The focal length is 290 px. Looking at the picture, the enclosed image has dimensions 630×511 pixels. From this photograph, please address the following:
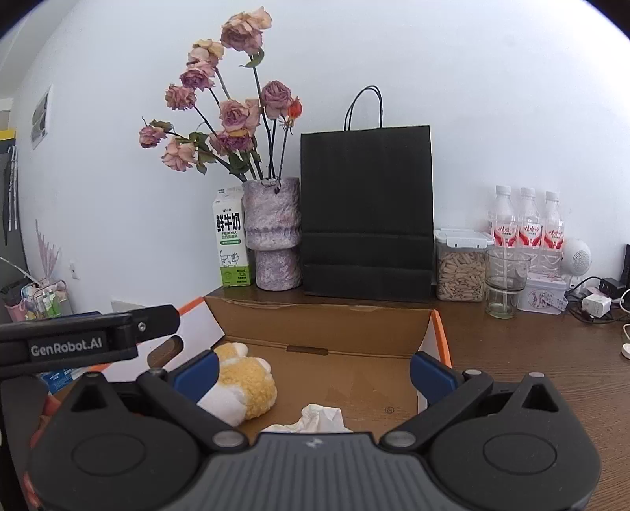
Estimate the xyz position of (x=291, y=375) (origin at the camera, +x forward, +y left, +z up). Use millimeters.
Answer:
(344, 30, -111)

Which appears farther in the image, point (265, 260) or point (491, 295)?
point (265, 260)

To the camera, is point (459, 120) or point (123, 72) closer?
point (459, 120)

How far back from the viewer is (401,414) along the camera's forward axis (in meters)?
0.264

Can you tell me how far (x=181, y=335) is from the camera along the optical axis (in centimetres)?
35.5

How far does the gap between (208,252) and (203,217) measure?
0.101 metres

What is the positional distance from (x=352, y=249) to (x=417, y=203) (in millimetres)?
150

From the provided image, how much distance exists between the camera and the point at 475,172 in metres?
0.513

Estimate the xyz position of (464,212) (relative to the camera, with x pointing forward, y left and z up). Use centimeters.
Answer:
(54.9, -31.4, 15.2)

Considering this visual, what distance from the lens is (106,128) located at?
0.807 metres

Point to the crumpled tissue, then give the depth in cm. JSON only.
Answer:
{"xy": [321, 418], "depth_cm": 22.2}

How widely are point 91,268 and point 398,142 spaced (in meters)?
1.355

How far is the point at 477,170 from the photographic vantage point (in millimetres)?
510

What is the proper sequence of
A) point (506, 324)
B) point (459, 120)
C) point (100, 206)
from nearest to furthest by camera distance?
1. point (506, 324)
2. point (459, 120)
3. point (100, 206)

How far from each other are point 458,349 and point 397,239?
23.0 cm

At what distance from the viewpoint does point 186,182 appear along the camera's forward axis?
0.757 m

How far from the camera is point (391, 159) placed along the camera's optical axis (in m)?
0.473

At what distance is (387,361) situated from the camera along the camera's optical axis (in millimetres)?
356
